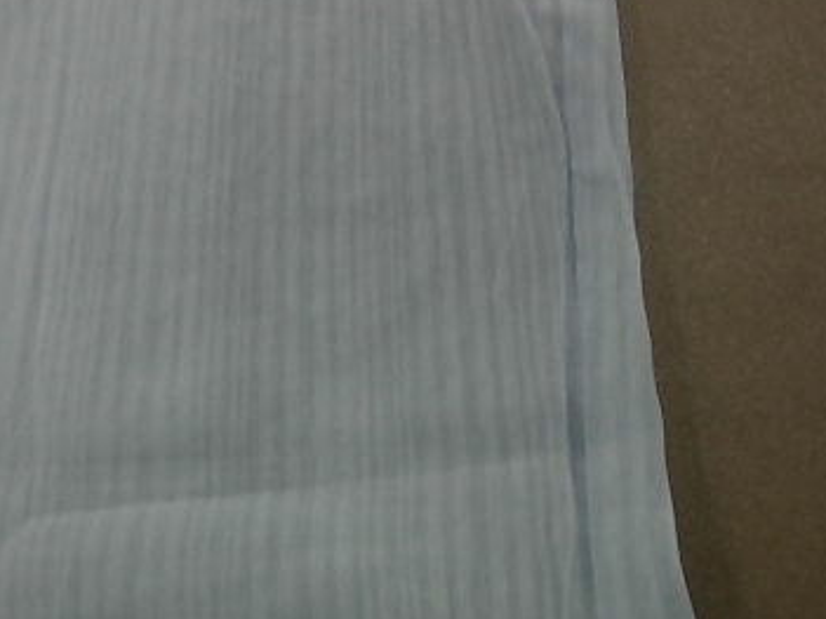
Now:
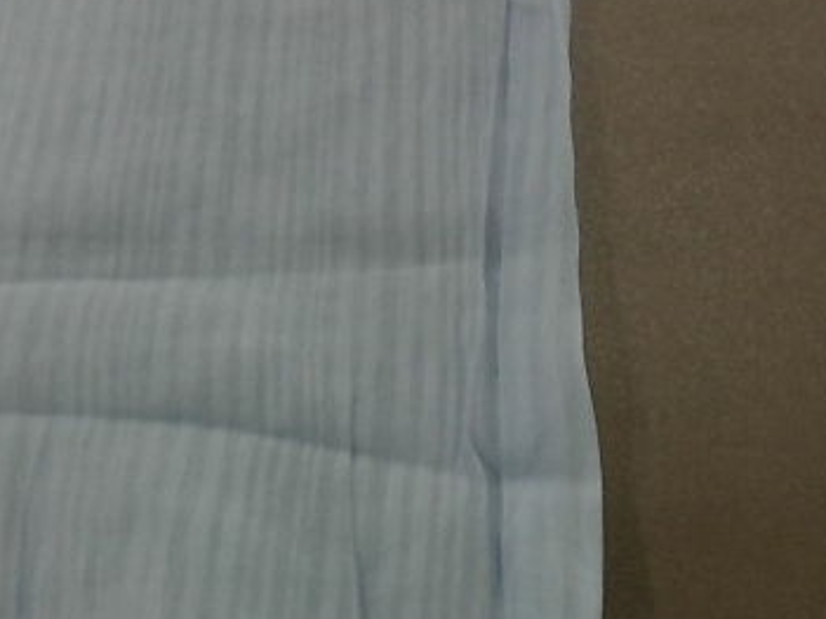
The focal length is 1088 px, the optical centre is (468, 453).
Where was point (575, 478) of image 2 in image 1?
out of view
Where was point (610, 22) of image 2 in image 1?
[673, 183]
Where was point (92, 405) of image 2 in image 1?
out of view
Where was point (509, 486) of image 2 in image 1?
out of view
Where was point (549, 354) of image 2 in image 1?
[643, 550]
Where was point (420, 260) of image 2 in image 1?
[504, 457]
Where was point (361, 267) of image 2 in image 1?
[446, 468]
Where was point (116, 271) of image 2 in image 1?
[208, 490]
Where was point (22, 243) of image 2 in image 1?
[115, 467]
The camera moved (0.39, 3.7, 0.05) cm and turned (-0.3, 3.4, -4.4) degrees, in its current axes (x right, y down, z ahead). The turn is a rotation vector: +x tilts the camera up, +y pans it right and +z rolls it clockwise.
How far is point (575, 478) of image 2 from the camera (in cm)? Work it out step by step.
Same point in image 1: out of view, so can't triangulate
Estimated depth ≈ 19.0 cm
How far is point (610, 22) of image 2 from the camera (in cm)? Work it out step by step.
Same point in image 1: (673, 183)
Lens distortion: small
Corrected for the turn = (673, 183) rotated by (0.3, -3.4, 4.4) degrees = (627, 194)
Parallax in y = 194 - 22 = 172 px
Pixels from centre = 194 - 453 = -259 px
Depth = (focal length * move down - pixels from centre * move ahead) / parallax = (1088 * 3.7 - (-259) * 0.05) / 172 = (4025.6 - (-12.95)) / 172 = 4038.55 / 172 = 23.5 cm
